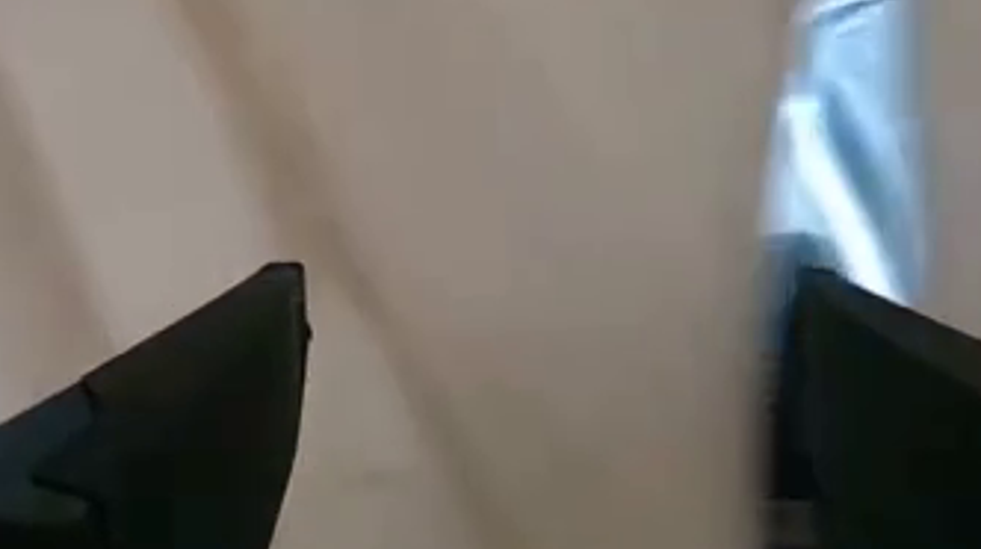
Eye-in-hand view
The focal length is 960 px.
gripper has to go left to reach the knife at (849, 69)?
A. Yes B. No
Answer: B.
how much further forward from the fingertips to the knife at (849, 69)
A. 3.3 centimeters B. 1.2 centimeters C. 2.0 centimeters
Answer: A.
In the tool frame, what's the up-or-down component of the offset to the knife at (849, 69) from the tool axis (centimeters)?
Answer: up 1.7 centimeters
